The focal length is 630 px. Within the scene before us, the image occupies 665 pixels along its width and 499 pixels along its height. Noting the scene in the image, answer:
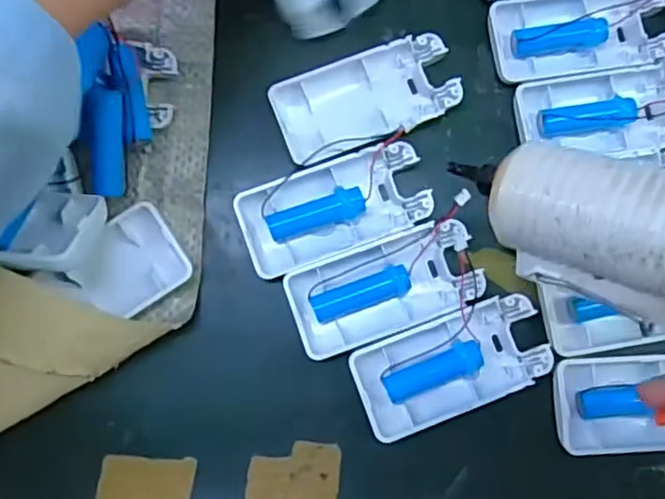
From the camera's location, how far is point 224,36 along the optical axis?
33.6cm

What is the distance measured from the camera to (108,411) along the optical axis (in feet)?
1.048

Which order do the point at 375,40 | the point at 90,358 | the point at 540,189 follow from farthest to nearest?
the point at 375,40 > the point at 90,358 > the point at 540,189

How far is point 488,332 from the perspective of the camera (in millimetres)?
325

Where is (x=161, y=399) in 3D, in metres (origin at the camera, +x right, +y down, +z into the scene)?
(-0.085, 0.074, 0.323)

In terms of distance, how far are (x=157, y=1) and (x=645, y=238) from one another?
27.5 centimetres

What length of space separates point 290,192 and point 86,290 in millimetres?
113

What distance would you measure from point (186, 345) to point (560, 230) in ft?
0.656

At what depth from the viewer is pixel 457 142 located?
33.5 centimetres

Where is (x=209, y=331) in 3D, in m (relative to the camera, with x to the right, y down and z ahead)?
(-0.062, 0.042, 0.329)

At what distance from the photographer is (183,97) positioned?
0.335m

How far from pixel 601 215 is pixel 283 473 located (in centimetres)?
20.5

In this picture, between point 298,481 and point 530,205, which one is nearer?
point 530,205

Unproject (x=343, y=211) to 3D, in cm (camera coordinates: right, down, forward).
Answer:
(0.6, -1.9, 32.0)

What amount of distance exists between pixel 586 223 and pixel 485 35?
0.175m

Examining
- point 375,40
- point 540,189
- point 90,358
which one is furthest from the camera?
point 375,40

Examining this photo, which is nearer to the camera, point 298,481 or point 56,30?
point 56,30

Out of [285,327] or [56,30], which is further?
[285,327]

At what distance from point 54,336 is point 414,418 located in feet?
0.562

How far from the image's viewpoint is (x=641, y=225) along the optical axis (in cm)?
18.8

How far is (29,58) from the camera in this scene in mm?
213

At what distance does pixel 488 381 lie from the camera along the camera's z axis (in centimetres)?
31.7

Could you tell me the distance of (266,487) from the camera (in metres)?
0.319
